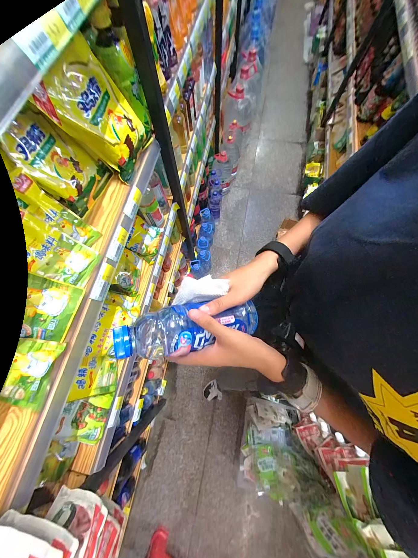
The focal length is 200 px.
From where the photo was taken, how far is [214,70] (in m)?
0.975

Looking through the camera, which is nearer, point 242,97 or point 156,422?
point 156,422

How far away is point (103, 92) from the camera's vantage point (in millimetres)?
374

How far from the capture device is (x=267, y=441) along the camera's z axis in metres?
0.923

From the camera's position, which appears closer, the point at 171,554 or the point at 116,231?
the point at 116,231

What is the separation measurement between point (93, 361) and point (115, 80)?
63.0cm

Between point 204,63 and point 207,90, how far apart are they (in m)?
0.087

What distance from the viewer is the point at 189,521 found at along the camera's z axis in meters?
0.995

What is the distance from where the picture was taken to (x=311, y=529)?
0.597 m

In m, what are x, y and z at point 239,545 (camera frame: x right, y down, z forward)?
(0.147, 1.284, 0.965)

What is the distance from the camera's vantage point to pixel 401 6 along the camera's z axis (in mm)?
781

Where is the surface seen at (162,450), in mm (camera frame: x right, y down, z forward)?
(-260, 951, 1103)

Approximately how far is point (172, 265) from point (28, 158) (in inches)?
25.09

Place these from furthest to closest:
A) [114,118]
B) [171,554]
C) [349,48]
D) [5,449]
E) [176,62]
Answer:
1. [349,48]
2. [171,554]
3. [176,62]
4. [114,118]
5. [5,449]

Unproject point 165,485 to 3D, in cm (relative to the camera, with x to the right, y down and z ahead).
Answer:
(-22.5, 107.6, 103.6)

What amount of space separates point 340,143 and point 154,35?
1.226 metres

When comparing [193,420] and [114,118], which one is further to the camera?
[193,420]

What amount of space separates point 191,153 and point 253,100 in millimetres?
993

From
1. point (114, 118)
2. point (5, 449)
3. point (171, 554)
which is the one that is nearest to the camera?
point (5, 449)

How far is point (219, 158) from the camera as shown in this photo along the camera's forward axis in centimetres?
133.8

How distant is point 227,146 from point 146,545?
2.418 metres

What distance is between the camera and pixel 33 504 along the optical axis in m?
0.488

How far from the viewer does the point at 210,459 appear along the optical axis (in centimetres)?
108.2
